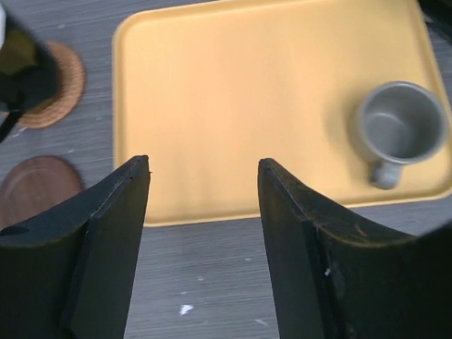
Input: Would a person carrying the grey cup at (400, 124) over to the square yellow tray at (227, 84) have to move it toward the right or the left side of the photo?
Output: Left.
Input: Suppose the gripper extends 5.2 cm forward. Do the fingertips end up beyond the point level with the grey cup at (400, 124)?
Output: Nope.
Input: Would going 10 cm forward take the gripper's fingertips beyond the square yellow tray at (227, 84)?
Output: Nope.
